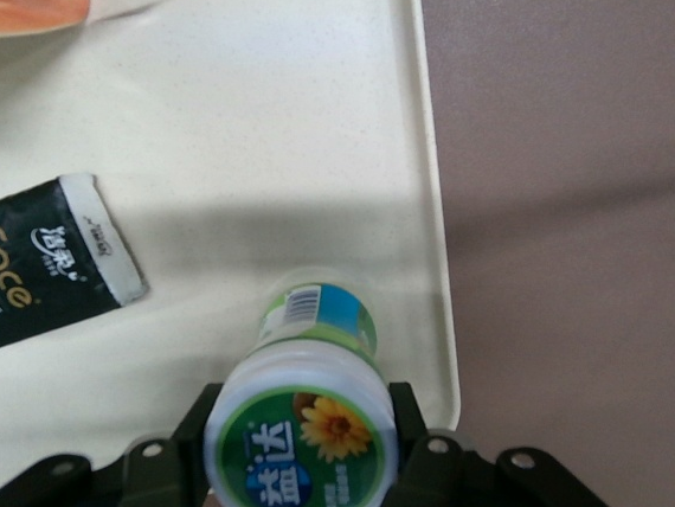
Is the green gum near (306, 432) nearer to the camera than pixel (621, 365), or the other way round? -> The green gum near (306, 432).
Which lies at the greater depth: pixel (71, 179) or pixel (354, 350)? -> Pixel (71, 179).
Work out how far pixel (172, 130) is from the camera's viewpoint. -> About 18.1cm.
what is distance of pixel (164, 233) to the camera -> About 19.3cm.
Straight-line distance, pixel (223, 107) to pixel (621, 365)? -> About 20.7cm.
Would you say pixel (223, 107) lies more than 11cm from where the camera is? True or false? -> True.
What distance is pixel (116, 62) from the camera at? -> About 17.5cm.
